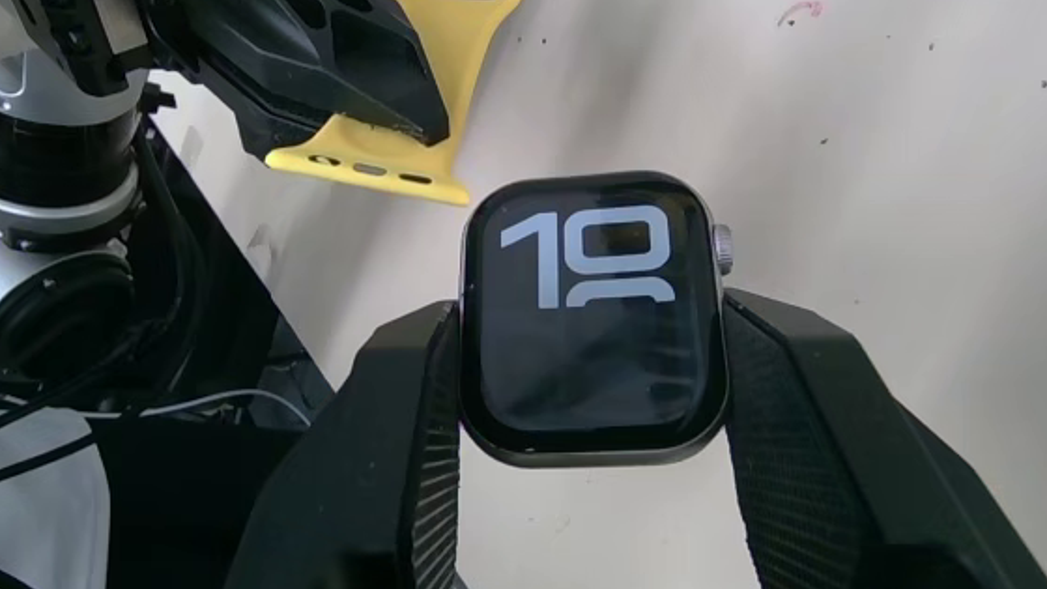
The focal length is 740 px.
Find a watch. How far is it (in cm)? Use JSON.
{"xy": [597, 318], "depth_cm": 9.7}
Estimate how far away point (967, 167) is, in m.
0.15
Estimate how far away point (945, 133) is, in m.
0.16
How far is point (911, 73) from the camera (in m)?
0.16
